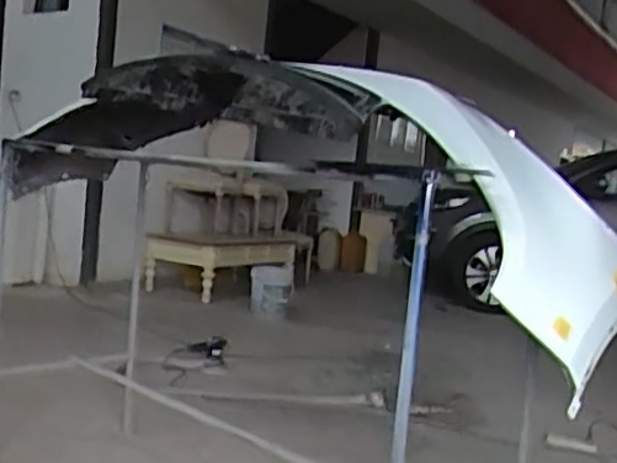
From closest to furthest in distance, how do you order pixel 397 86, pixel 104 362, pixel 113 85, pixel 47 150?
pixel 397 86 → pixel 113 85 → pixel 47 150 → pixel 104 362

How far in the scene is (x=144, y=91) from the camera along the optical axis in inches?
72.10

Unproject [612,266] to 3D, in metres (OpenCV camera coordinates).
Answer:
(0.569, 0.066, 1.411)

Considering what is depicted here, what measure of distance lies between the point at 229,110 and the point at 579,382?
3.130ft

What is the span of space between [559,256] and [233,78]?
83.3 centimetres

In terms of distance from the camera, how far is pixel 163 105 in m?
1.779

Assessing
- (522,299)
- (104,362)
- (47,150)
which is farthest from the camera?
(104,362)

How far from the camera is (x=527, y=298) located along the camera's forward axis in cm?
131.2

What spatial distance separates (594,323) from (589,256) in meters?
0.138

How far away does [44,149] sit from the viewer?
86.27 inches

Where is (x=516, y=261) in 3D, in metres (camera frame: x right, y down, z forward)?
(0.375, 0.054, 1.355)

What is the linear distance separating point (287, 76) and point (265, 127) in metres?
0.128

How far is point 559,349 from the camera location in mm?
1280

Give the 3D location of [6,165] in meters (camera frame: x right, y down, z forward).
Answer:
(-0.913, -0.199, 2.243)

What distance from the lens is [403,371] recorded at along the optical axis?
1.373 metres

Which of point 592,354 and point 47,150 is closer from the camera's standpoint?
point 592,354

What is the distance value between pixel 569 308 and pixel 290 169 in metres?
0.617

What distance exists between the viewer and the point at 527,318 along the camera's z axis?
128.8 centimetres

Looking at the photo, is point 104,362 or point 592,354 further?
point 104,362

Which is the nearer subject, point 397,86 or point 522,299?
point 522,299

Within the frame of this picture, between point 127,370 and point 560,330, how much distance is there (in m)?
1.860

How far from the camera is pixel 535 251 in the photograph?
141.0 cm

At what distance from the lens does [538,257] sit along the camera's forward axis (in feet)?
4.589
